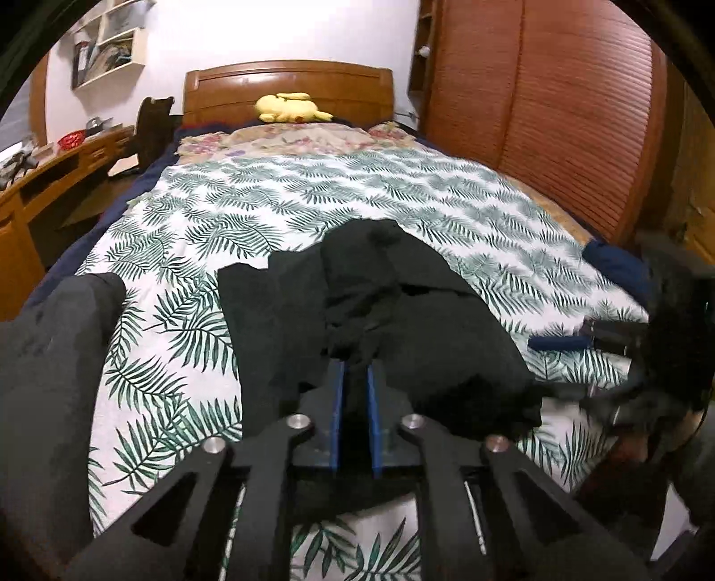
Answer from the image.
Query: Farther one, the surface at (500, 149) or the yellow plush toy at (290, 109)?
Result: yellow plush toy at (290, 109)
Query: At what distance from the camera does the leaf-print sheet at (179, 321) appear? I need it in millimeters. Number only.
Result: 279
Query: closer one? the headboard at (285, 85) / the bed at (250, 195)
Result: bed
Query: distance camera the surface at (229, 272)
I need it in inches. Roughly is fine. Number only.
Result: 13
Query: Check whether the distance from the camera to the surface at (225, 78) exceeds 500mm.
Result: yes
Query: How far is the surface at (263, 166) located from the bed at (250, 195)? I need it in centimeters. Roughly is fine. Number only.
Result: 28
